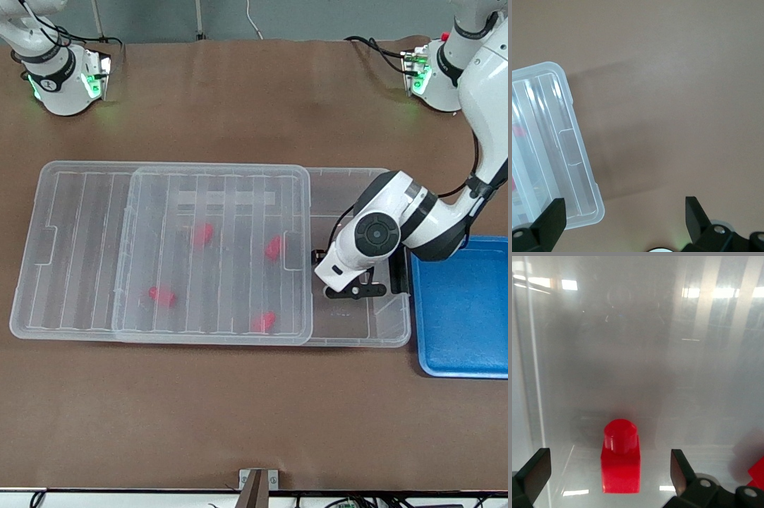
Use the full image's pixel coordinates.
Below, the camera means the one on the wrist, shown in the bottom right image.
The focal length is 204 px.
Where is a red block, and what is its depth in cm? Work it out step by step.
Position in the image: (620, 458)
Edges: (620, 418), (620, 493)
Apparent size = 493 − 418 = 75 px
True size ≈ 5.9 cm
Depth = focal length × true size ÷ apparent size = 204 × 5.9 ÷ 75 = 16.0 cm
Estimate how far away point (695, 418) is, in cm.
18.2
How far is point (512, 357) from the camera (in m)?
0.164
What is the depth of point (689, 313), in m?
0.149
